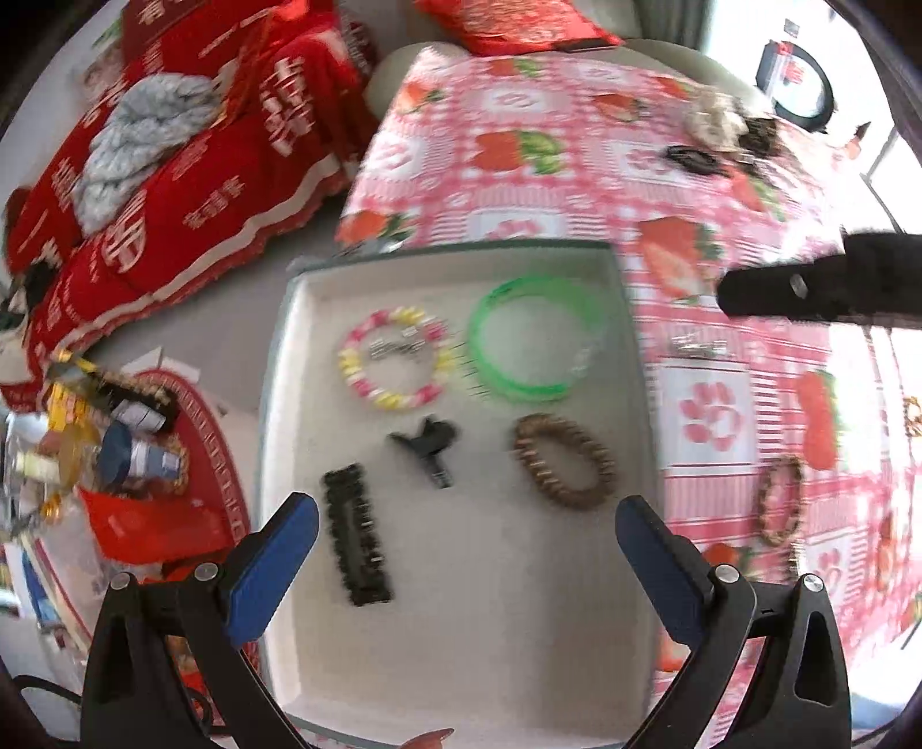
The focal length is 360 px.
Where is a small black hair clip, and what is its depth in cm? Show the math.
Pixel: (437, 435)
Opposite edges: (420, 460), (456, 427)
Size in the image = √((456 − 420)² + (460 − 427)²) = 49 px
Physical size ≈ 2.6 cm
Distance = focal length × physical size / size in the image = 360 × 2.6 / 49 = 19.1 cm
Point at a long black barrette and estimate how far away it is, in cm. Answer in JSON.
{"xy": [356, 544], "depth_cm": 17.6}
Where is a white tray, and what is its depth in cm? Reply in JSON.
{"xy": [517, 630], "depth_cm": 15.8}
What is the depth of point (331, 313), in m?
0.23
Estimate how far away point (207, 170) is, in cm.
62.2
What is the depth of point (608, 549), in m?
0.16
